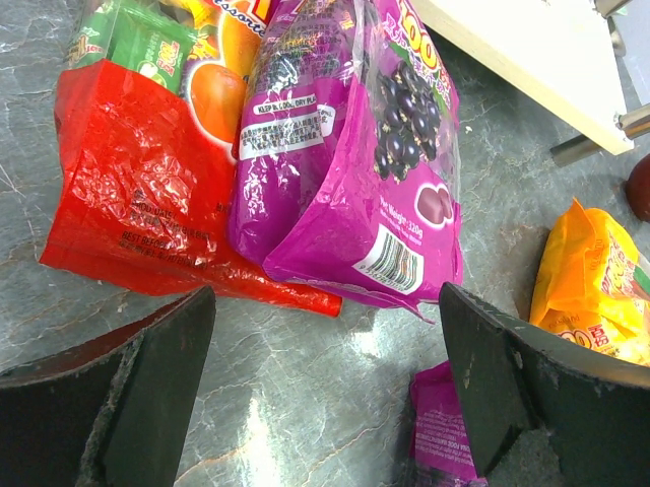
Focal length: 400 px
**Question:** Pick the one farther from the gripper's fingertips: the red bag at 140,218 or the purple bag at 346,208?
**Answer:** red bag

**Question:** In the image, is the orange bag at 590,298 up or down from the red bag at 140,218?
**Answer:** down

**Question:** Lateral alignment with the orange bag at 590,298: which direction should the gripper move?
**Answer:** right

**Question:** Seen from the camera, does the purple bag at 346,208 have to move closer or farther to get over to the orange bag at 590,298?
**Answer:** farther

